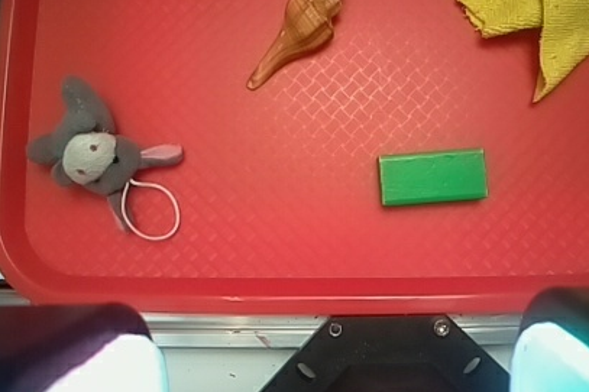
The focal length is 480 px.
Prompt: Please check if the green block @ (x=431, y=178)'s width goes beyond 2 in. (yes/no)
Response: No

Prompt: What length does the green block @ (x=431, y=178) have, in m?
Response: 0.062 m

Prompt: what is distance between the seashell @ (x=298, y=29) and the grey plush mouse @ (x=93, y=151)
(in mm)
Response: 136 mm

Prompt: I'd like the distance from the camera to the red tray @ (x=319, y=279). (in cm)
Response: 28.2 cm

